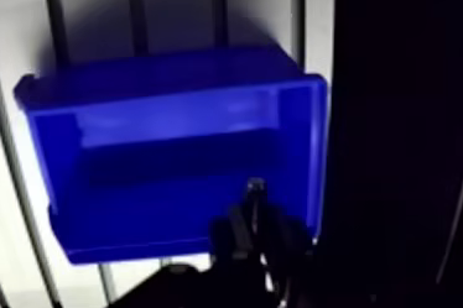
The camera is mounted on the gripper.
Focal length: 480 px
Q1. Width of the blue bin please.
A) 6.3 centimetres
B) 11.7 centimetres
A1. B

